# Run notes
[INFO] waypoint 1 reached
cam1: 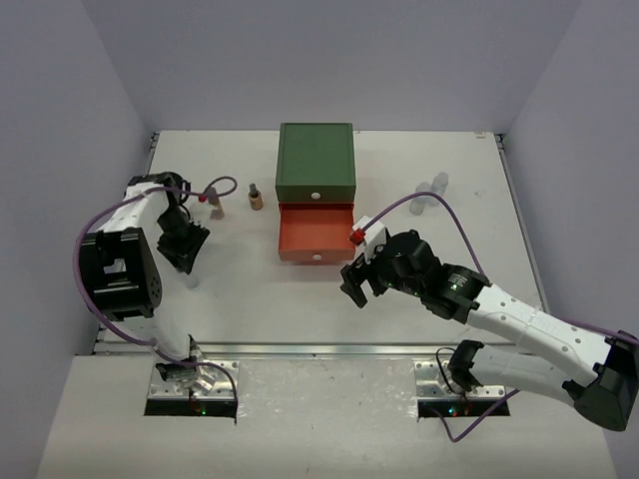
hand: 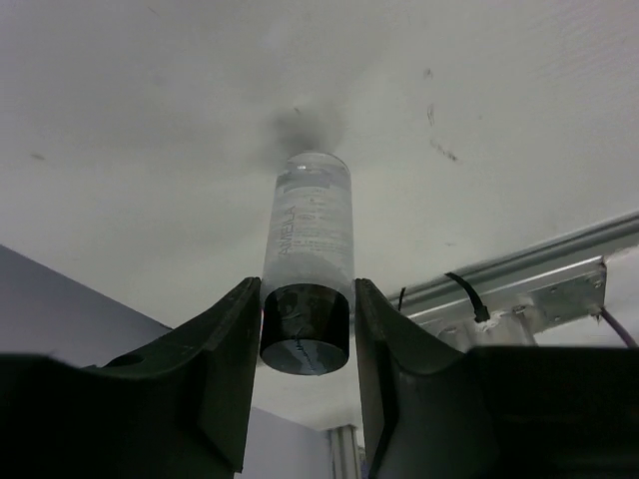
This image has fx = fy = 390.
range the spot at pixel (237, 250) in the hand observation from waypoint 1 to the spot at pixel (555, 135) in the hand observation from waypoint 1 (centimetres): 20
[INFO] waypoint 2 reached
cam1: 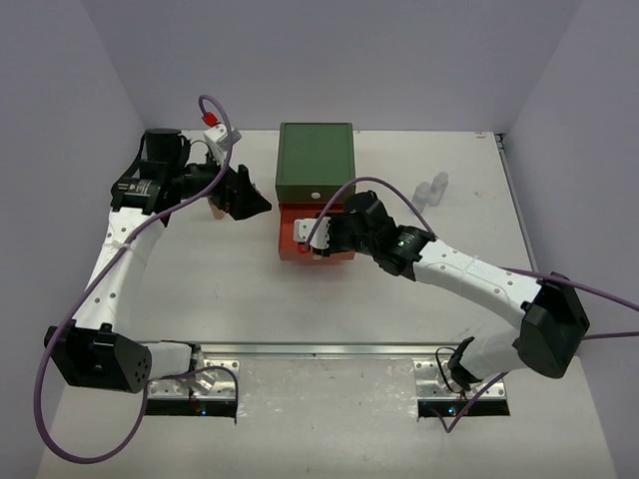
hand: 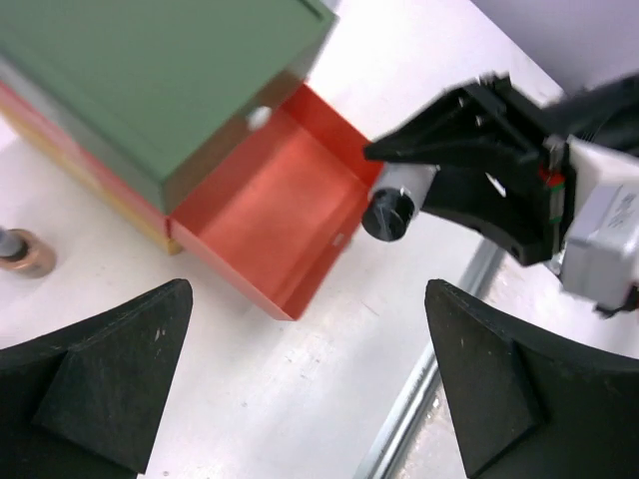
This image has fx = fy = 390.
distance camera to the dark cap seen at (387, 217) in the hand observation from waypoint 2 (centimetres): 24
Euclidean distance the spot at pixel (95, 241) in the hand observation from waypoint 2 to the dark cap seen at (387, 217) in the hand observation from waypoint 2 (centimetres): 31
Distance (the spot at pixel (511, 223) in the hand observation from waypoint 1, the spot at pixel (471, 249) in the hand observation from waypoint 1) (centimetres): 3
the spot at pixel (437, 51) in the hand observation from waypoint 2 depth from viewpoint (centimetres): 62
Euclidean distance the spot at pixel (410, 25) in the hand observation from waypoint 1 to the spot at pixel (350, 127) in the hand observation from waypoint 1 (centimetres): 5
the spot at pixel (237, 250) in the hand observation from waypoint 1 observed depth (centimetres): 27
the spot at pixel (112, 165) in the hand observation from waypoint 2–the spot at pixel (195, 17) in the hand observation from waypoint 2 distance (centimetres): 11
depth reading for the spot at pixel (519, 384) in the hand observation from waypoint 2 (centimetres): 8
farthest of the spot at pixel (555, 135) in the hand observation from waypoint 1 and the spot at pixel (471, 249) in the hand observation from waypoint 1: spot at pixel (471, 249) in the hand observation from waypoint 1
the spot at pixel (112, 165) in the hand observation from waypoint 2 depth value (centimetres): 25
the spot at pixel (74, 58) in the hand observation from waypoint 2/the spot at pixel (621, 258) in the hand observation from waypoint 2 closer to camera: spot at pixel (621, 258) in the hand observation from waypoint 2
